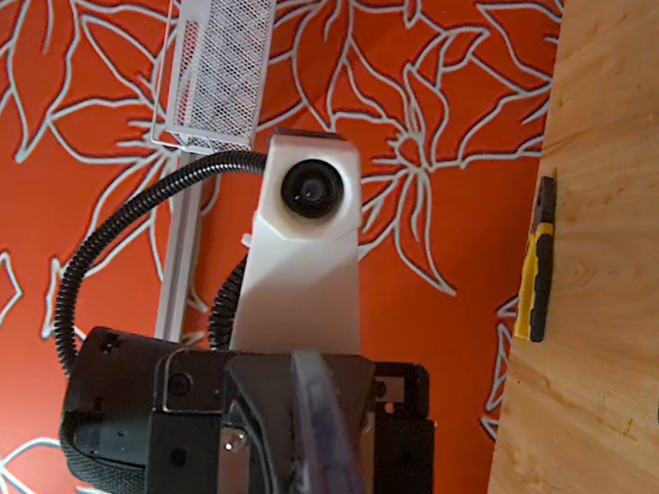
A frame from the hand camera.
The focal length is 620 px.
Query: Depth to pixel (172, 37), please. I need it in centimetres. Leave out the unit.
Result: 77.2
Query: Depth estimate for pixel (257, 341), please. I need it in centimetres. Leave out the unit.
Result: 22.8
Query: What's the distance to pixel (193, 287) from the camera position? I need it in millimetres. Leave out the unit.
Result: 772
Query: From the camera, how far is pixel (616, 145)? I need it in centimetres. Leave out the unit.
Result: 58.7
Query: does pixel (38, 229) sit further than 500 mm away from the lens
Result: Yes
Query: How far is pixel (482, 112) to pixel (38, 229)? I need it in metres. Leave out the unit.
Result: 0.570
